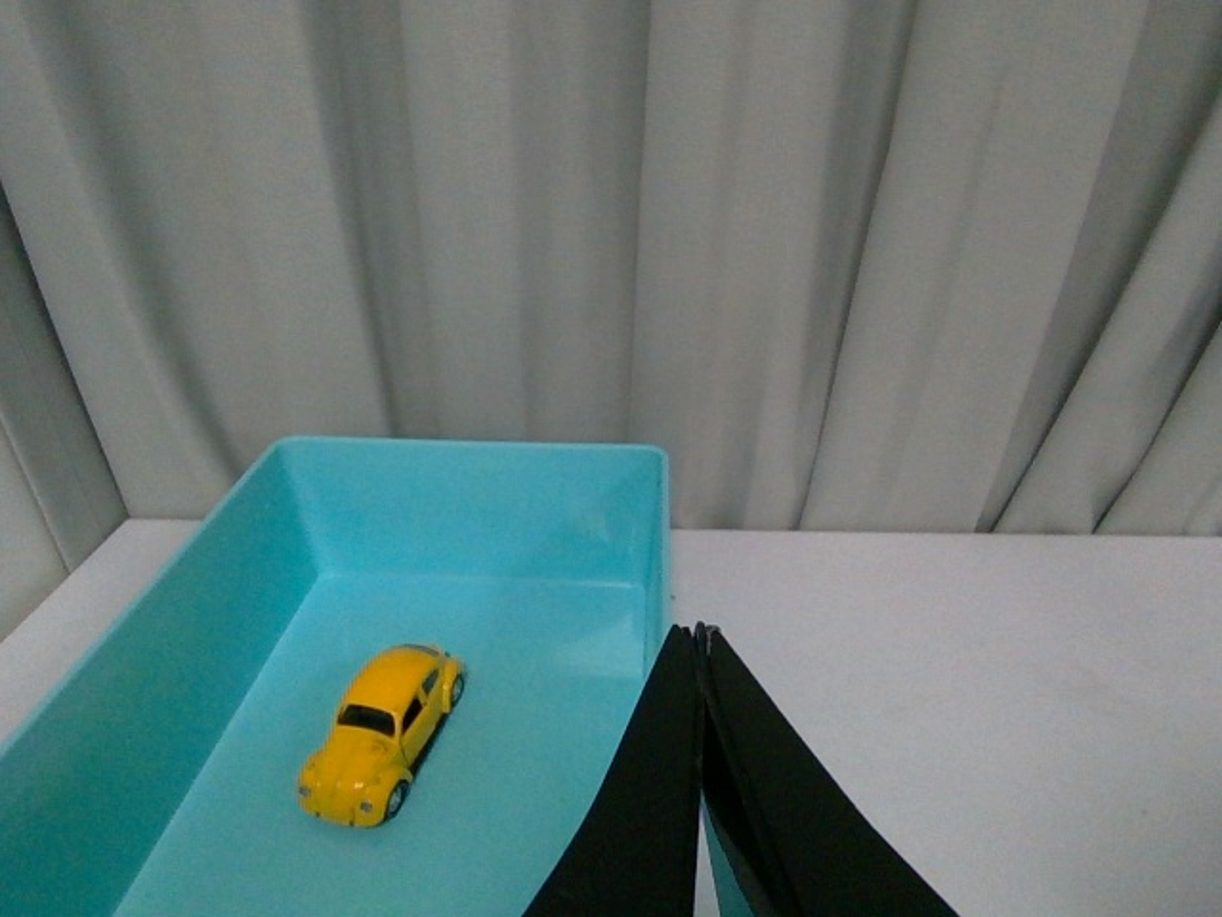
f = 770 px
Operator: Mirror this picture across its horizontal midline: is the toy now left or right of centre?
A: left B: right
Robot: A: left
Operator: If the robot shifts sideways to the camera's right, does it go toward or away from the toy?
A: toward B: away from
Robot: B: away from
